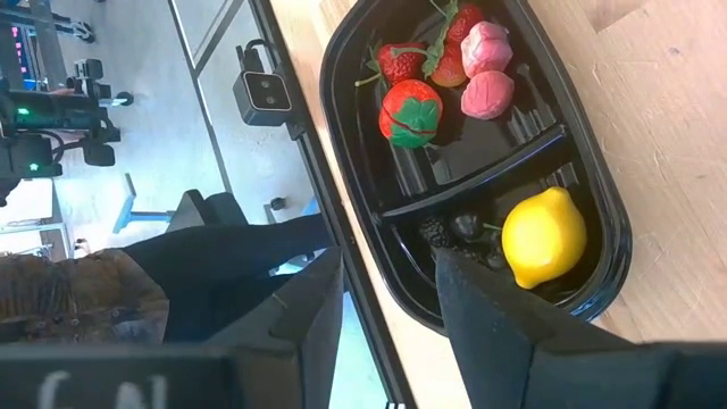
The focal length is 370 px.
[request] Tell me the name of whichever is closer to the gripper's fingertips, the red strawberry at [448, 75] or the lemon.
[reply] the lemon
[request] Answer left or right: which side of the black tray at [404, 193] is the hand on in the photo?
[reply] left
[request] to bring the lemon to the black tray at [404, 193], closer to camera or farther from camera?
[reply] farther
[request] Looking at the frame, which way is the red strawberry at [448, 75] from the black tray at [404, 193], up or down?
[reply] up
